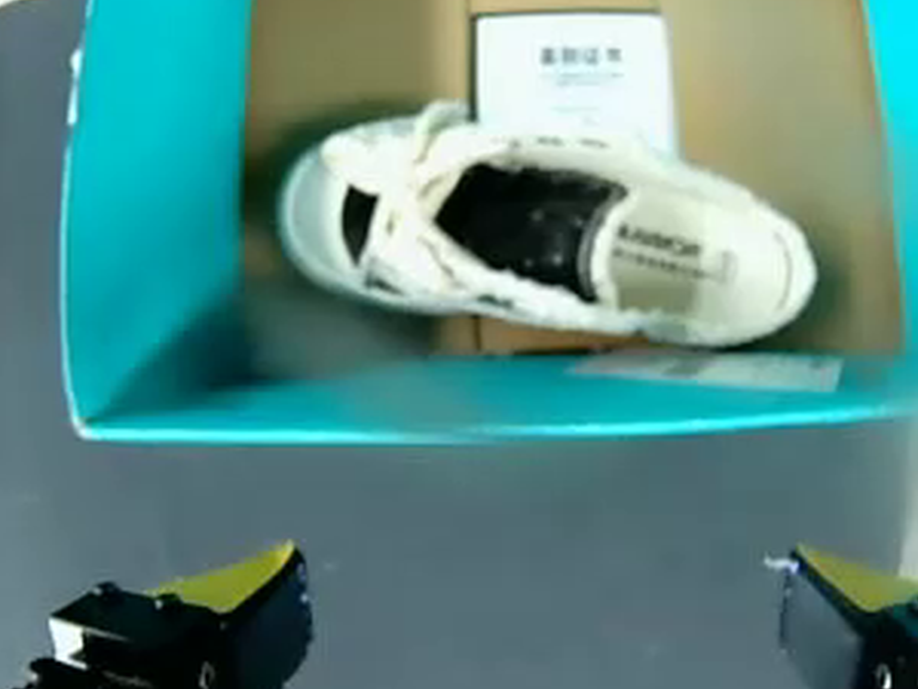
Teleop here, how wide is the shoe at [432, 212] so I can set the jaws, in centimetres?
8.0 centimetres

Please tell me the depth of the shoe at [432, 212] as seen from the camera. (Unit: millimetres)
268 millimetres

